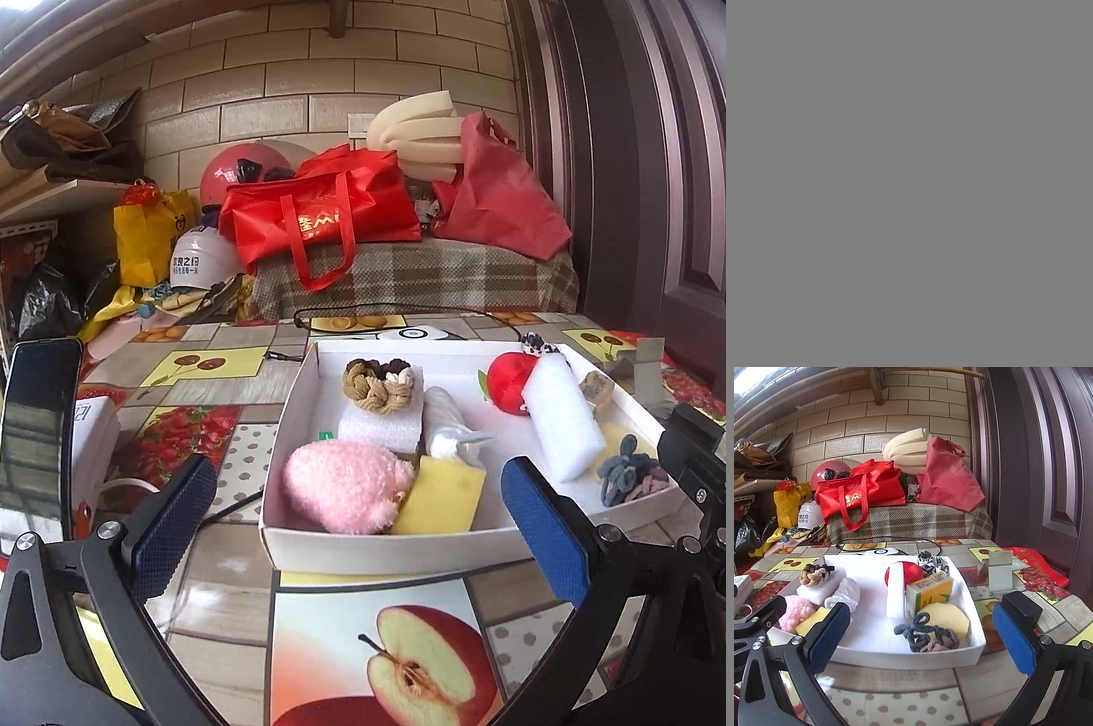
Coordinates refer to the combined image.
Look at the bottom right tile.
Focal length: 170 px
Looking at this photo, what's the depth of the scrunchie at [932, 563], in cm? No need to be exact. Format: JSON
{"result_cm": 34}
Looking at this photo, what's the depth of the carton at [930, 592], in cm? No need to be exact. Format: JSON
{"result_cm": 22}
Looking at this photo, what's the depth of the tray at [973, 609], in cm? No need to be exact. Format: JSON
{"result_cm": 20}
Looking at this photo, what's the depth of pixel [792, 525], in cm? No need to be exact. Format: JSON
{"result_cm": 76}
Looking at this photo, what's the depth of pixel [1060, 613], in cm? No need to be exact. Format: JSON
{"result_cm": 19}
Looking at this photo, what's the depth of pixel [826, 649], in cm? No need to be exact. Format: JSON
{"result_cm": 7}
